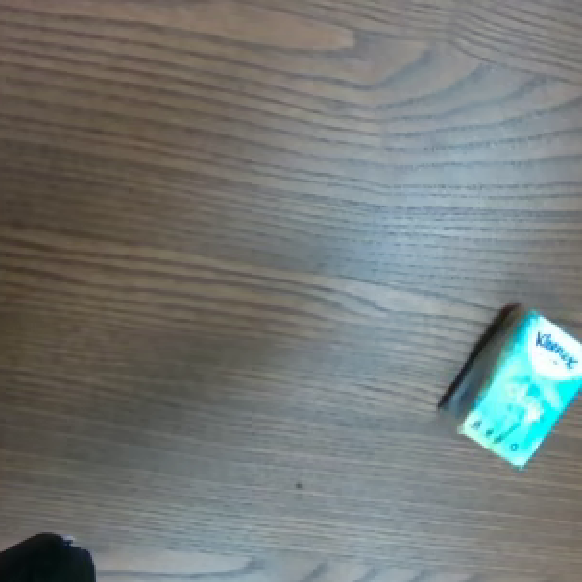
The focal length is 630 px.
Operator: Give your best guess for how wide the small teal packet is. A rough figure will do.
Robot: 5cm
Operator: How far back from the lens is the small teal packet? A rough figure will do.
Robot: 32cm
